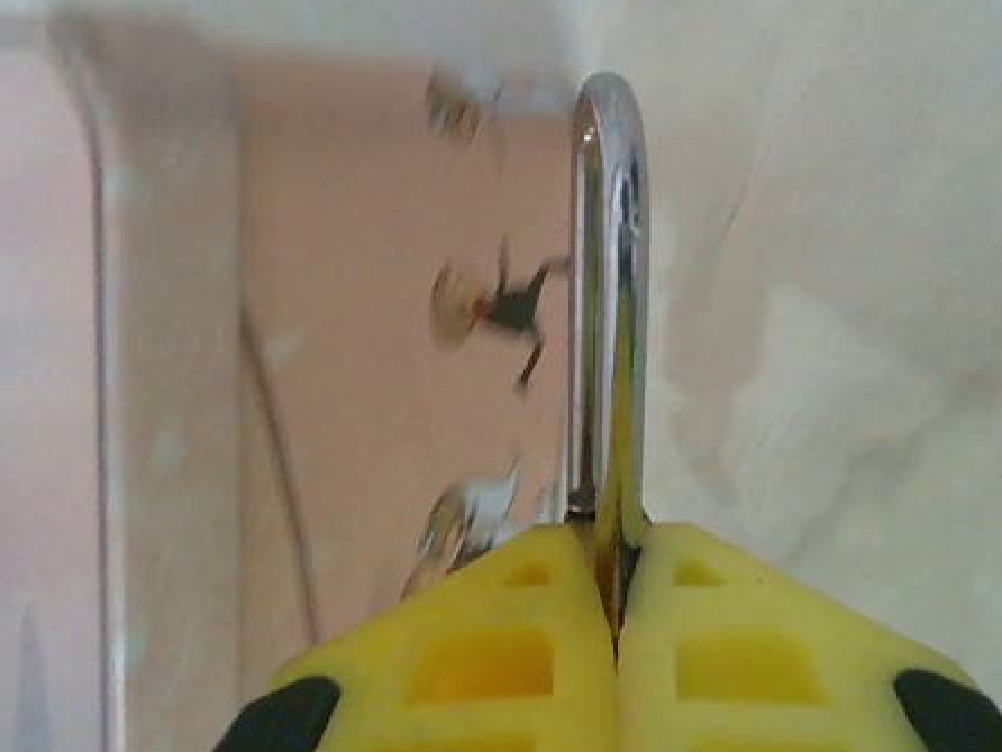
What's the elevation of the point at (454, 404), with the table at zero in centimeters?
3.2 centimeters
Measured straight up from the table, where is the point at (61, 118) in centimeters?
8.7 centimeters
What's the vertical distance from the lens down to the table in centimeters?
13.1 centimeters
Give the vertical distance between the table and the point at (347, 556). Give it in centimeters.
5.3 centimeters
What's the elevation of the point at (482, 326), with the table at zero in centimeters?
2.7 centimeters
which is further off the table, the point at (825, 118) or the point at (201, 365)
the point at (201, 365)
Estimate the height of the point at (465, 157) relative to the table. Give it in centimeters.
3.1 centimeters
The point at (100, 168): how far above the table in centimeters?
8.6 centimeters
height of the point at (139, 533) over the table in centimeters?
8.3 centimeters
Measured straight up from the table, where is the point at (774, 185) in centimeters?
0.0 centimeters
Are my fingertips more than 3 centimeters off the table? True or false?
true
